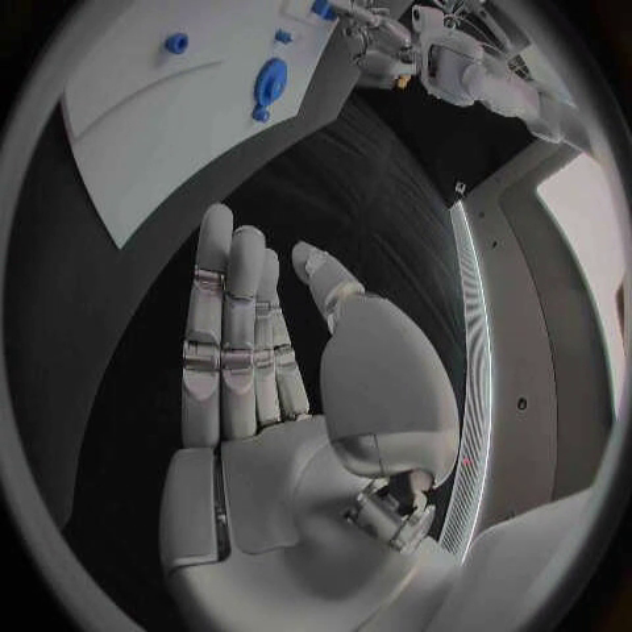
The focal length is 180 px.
1. The surface at [356, 132] is how far from the camera?
[1] 629 millimeters
[2] 344 millimeters
[3] 1150 millimeters
3
2. The surface at [375, 252] is how far from the camera?
[1] 384 millimeters
[2] 1769 millimeters
[3] 825 millimeters
[4] 3795 millimeters
3
3. The surface at [436, 227] is how far from the camera?
[1] 2196 millimeters
[2] 1305 millimeters
2
4. The surface at [346, 131] is how far from the camera?
[1] 737 millimeters
[2] 1091 millimeters
[3] 1616 millimeters
[4] 2393 millimeters
2
5. The surface at [321, 165] is how far from the camera?
[1] 2235 millimeters
[2] 3649 millimeters
[3] 1369 millimeters
[4] 838 millimeters
4
